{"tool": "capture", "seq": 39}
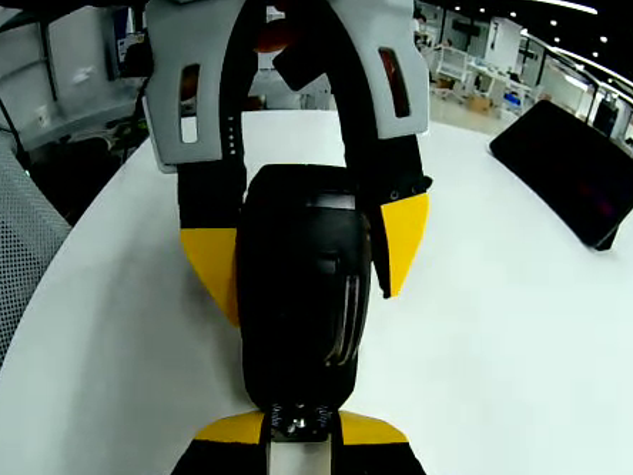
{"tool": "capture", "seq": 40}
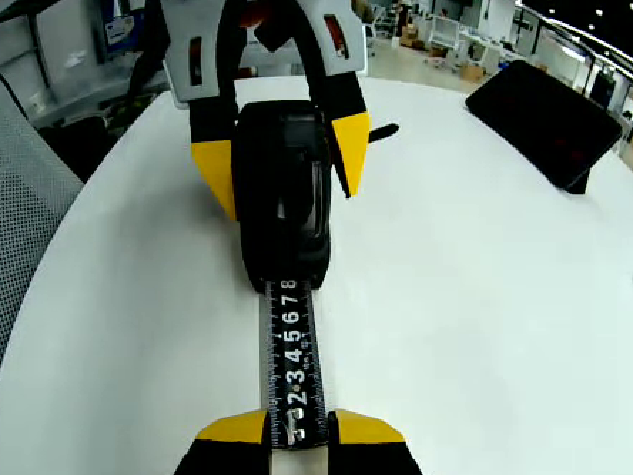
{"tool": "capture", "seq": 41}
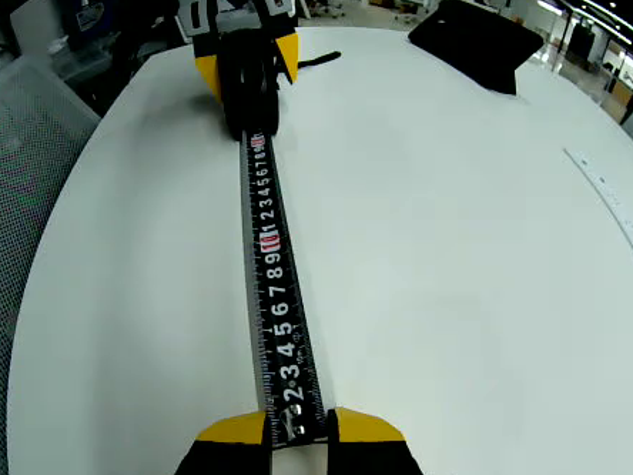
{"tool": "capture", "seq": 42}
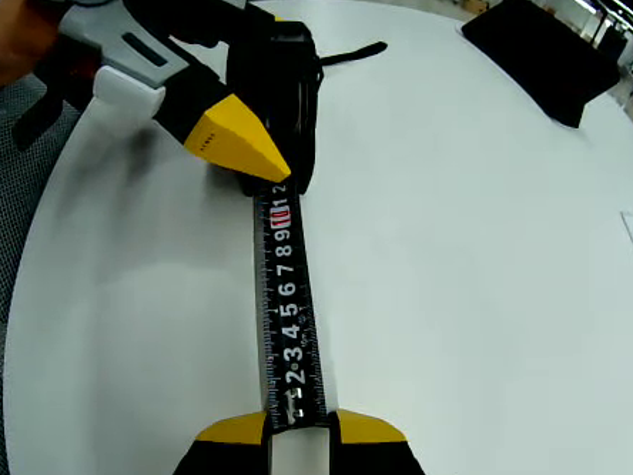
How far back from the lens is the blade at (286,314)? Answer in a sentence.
Seen from the camera, the blade at (286,314) lies at a depth of 12.2 centimeters.

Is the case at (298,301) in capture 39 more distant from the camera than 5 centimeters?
yes

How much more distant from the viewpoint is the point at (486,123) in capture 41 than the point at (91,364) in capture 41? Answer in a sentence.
How much farther the point at (486,123) in capture 41 is than the point at (91,364) in capture 41 from the camera: 15.0 centimeters.

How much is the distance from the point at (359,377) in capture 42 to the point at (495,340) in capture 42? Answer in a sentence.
The 3D distance between the point at (359,377) in capture 42 and the point at (495,340) in capture 42 comes to 8.1 centimeters.

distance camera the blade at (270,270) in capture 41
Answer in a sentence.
The blade at (270,270) in capture 41 sits 15.4 centimeters from the camera.

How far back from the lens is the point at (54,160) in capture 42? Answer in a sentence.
The estimated depth of the point at (54,160) in capture 42 from the camera is 20.6 centimeters.

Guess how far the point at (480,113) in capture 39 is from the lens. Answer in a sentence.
Looking through the camera, the point at (480,113) in capture 39 is about 307.5 centimeters away.

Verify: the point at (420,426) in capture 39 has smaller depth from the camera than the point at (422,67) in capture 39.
no

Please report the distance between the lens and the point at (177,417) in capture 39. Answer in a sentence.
By my estimate, the point at (177,417) in capture 39 is 11.3 centimeters from the camera.

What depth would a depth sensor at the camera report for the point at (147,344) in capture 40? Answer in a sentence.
The distance from the camera to the point at (147,344) in capture 40 is 13.8 centimeters.

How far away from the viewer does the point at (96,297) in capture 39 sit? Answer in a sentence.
The depth at the point at (96,297) in capture 39 is 15.8 centimeters.

